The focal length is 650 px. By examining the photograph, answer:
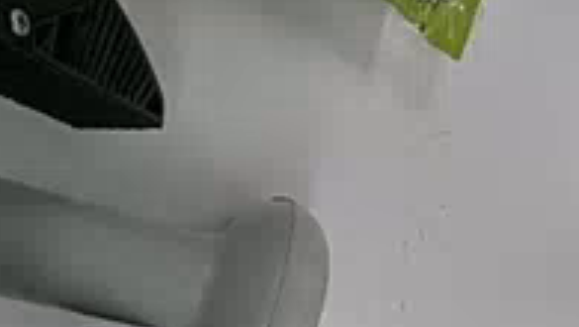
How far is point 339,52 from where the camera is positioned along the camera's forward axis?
0.935 ft

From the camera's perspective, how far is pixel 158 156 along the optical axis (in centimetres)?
24.1

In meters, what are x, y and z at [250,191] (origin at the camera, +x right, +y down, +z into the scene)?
(-0.015, 0.012, 0.262)

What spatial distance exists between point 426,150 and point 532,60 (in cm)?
10.1

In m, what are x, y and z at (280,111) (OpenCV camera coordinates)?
(-0.003, -0.021, 0.269)

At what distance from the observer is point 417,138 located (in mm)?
312

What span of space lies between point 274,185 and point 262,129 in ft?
0.077

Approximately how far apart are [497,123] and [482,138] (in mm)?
15

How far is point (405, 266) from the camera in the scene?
312mm

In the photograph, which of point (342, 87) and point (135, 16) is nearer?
point (135, 16)

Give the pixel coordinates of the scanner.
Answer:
[268,298]

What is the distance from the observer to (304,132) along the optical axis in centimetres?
27.6

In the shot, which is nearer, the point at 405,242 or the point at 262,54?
the point at 262,54

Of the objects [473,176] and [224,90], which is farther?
[473,176]

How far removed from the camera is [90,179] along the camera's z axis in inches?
8.99

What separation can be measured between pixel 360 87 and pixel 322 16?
0.117ft

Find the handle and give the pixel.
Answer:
(43, 236)

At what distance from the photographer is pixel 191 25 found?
0.246 metres

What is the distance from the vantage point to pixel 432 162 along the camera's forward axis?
31.9cm
